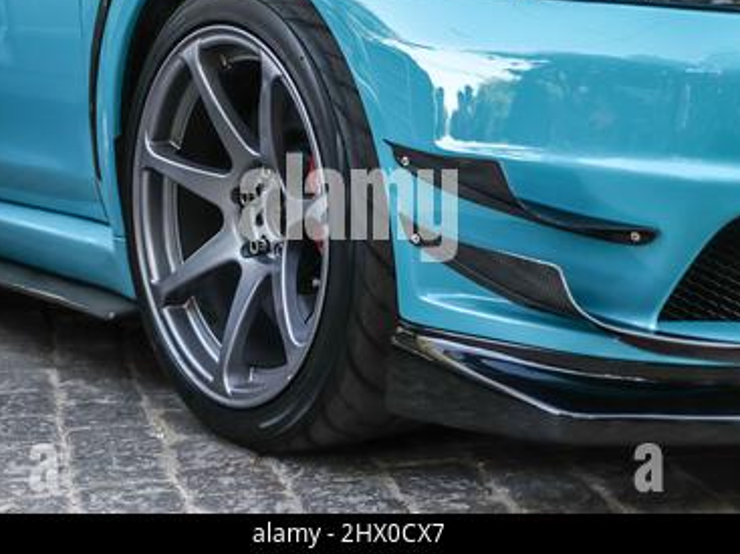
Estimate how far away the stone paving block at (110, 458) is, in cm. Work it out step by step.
Endpoints: (67, 461), (160, 457)
Actual span ≈ 20.0 cm
Span in the image = sqrt((160 - 67)^2 + (461 - 457)^2) = 93 px
Focal length ≈ 1580 px
Distance = focal length * actual span / span in the image = 1580 * 20.0 / 93 = 339.8 cm
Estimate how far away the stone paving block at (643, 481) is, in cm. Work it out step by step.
Endpoints: (575, 451), (735, 509)
Actual span ≈ 34.4 cm
Span in the image = sqrt((735 - 575)^2 + (509 - 451)^2) = 170 px
Distance = focal length * actual span / span in the image = 1580 * 34.4 / 170 = 319.7 cm
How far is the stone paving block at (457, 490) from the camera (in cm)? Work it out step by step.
Endpoints: (390, 471), (510, 509)
Actual span ≈ 25.2 cm
Span in the image = sqrt((510 - 390)^2 + (509 - 471)^2) = 126 px
Distance = focal length * actual span / span in the image = 1580 * 25.2 / 126 = 316.0 cm
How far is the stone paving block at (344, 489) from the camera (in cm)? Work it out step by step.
Endpoints: (277, 464), (412, 509)
Actual span ≈ 28.6 cm
Span in the image = sqrt((412 - 277)^2 + (509 - 464)^2) = 142 px
Distance = focal length * actual span / span in the image = 1580 * 28.6 / 142 = 318.2 cm
